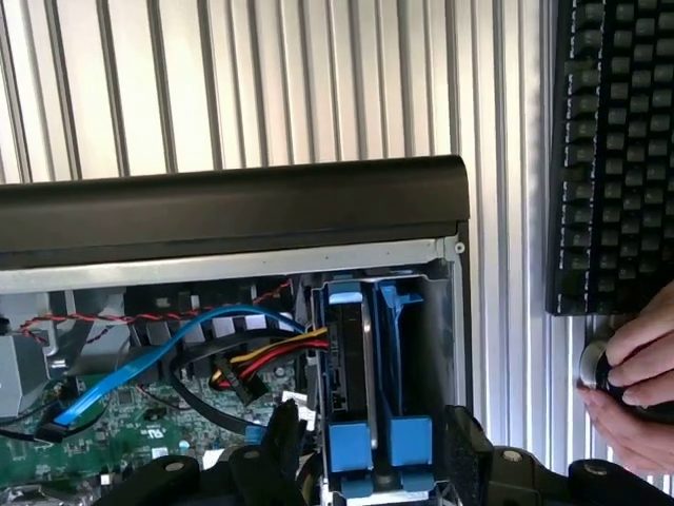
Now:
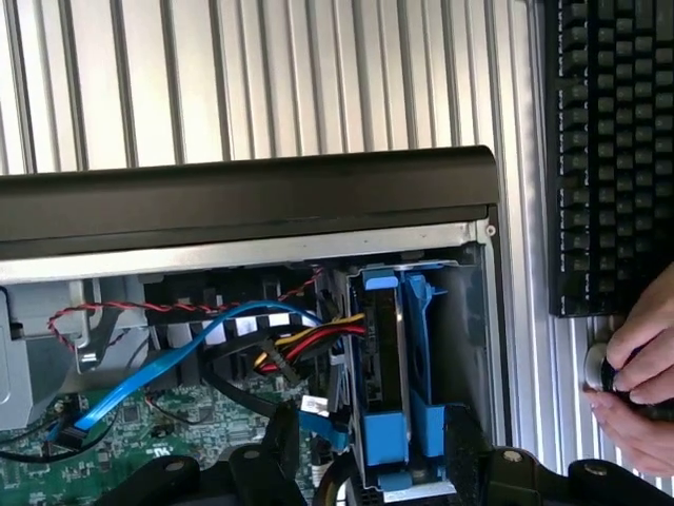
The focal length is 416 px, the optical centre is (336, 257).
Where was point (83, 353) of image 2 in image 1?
[53, 360]
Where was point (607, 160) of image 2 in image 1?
[615, 153]
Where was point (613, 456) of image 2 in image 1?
[604, 454]
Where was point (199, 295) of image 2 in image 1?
[175, 297]
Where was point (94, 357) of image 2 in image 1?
[63, 364]
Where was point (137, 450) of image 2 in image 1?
[132, 431]
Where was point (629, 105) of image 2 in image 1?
[645, 92]
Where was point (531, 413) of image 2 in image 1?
[521, 408]
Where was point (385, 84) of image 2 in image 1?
[381, 68]
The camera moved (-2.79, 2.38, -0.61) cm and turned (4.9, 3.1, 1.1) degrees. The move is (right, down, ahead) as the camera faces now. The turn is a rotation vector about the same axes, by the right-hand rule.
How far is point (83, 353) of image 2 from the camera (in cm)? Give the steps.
In image 1: (53, 360)
Lens distortion: small
Without the rotation = (53, 360) rotated by (-4.9, -3.1, -1.1) degrees = (13, 410)
Disparity in x = 13 - 83 = -70 px
Pixels from centre = 13 - 336 = -323 px
Depth = (focal length * move right - pixels from centre * move ahead) / disparity = (416 * (-2.79) - (-323) * (-0.61)) / (-70) = (-1160.64 - 197.03) / (-70) = -1357.67 / (-70) = 19.4 cm
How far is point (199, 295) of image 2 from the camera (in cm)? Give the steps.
In image 1: (175, 297)
Lens distortion: small
Without the rotation = (175, 297) rotated by (-4.9, -3.1, -1.1) degrees = (147, 338)
Disparity in x = 147 - 199 = -52 px
Pixels from centre = 147 - 336 = -189 px
Depth = (focal length * move right - pixels from centre * move ahead) / disparity = (416 * (-2.79) - (-189) * (-0.61)) / (-52) = (-1160.64 - 115.29) / (-52) = -1275.93 / (-52) = 24.5 cm
